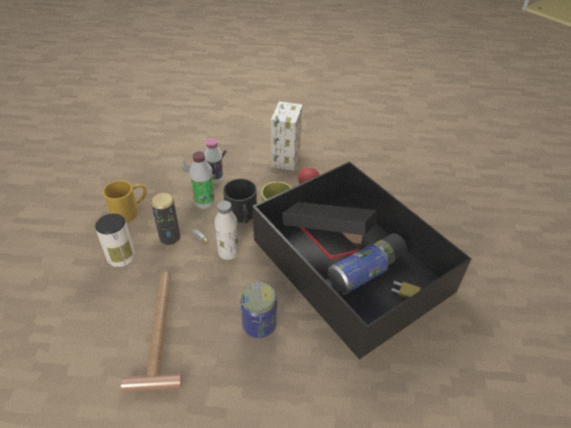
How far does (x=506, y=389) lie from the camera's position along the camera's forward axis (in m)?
0.965

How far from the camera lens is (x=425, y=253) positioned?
1161 mm

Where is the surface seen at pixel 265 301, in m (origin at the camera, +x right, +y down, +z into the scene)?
(-0.041, 0.174, 0.974)

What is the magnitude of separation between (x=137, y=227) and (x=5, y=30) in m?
1.371

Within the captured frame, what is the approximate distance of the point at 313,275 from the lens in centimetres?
102.5

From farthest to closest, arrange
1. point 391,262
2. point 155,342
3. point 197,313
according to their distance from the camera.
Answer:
point 391,262
point 197,313
point 155,342

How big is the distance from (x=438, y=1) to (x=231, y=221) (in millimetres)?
1841

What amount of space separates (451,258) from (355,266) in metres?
0.235

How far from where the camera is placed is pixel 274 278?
114.7 cm

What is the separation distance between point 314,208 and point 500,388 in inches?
20.87

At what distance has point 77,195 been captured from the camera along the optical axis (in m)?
1.334

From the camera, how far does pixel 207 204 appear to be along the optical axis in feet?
4.277

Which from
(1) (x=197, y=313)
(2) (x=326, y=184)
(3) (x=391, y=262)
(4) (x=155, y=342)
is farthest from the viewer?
(2) (x=326, y=184)

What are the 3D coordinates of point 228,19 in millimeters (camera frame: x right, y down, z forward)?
(-251, -861, 2160)

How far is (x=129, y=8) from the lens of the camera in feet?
7.287

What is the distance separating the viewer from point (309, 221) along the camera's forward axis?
3.550 ft

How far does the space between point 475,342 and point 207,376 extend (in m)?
0.565

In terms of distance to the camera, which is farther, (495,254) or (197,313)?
(495,254)

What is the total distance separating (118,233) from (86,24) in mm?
1402

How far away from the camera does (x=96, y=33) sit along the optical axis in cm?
203.8

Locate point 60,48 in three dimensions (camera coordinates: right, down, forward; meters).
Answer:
(-0.892, -0.656, 1.935)

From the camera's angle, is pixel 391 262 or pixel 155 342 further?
pixel 391 262

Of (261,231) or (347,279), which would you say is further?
(261,231)
